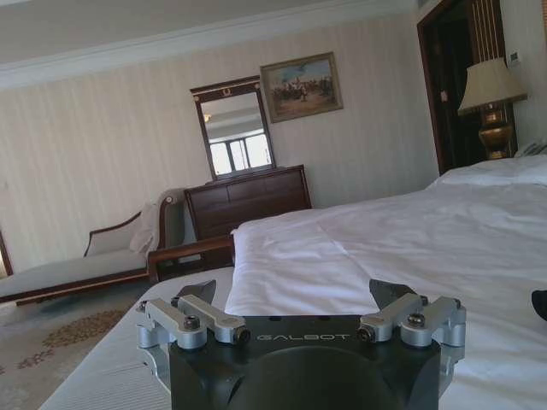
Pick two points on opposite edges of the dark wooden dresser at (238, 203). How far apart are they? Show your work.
Actual span ≈ 113.7 cm
Endpoints: (190, 214), (307, 189)
Apparent span = sqrt((307 - 190)^2 + (214 - 189)^2) = 120 px
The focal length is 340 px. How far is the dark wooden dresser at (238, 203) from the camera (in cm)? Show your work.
Distance = focal length * actual span / apparent span = 340 * 113.7 / 120 = 322.1 cm
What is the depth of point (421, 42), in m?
3.566
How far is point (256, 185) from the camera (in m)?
3.206
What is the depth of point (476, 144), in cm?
355.6
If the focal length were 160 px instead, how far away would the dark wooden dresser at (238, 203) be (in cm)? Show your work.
Distance = focal length * actual span / apparent span = 160 * 113.7 / 120 = 151.6 cm
